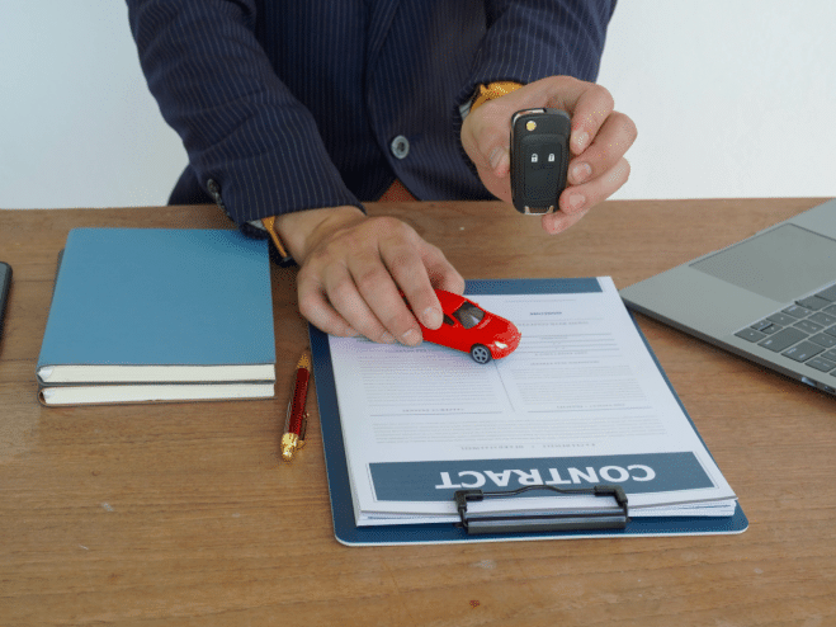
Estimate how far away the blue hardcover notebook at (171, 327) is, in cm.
68.8
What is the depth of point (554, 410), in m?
0.549
